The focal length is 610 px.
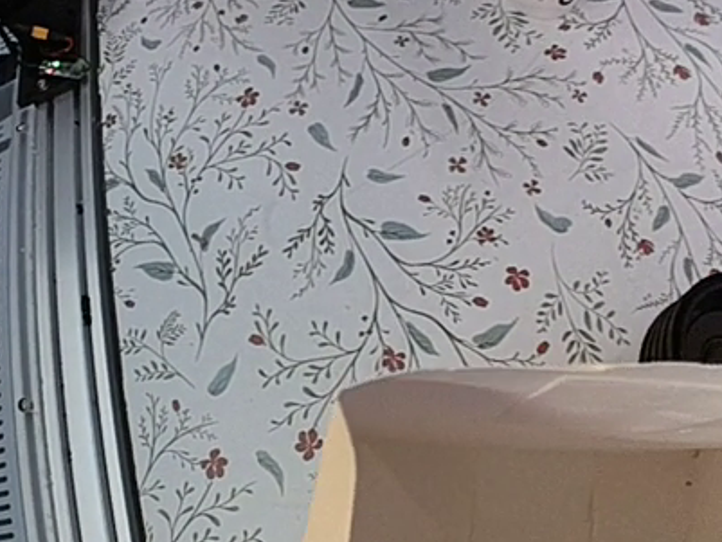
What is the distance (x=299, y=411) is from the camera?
0.38 m

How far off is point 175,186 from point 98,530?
26.2cm

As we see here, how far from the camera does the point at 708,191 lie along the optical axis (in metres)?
0.39

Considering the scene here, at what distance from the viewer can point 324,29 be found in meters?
0.50

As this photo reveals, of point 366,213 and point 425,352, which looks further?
point 366,213

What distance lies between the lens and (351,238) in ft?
1.37

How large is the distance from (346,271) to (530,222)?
12.8 centimetres

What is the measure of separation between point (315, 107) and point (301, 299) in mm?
159

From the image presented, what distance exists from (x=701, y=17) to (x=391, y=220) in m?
0.34

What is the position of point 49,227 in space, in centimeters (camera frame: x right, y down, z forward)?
(-25.7, -4.0, 46.5)

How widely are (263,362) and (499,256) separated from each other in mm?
169

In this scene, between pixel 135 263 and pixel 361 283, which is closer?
pixel 361 283

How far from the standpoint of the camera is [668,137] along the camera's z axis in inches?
16.27

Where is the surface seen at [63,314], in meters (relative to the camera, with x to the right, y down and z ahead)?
(-0.227, 0.031, 0.430)

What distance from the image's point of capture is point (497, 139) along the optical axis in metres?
0.43

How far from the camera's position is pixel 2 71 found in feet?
1.83

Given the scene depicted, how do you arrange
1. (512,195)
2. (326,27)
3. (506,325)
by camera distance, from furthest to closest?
(326,27) > (512,195) > (506,325)

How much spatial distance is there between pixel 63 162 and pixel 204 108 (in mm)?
136

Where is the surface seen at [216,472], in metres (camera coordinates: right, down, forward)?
(-0.090, 0.128, 0.367)

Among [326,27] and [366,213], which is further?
[326,27]

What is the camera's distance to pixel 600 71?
1.455 ft

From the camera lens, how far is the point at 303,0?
51.6 cm

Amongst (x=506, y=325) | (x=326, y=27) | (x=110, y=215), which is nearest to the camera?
(x=506, y=325)
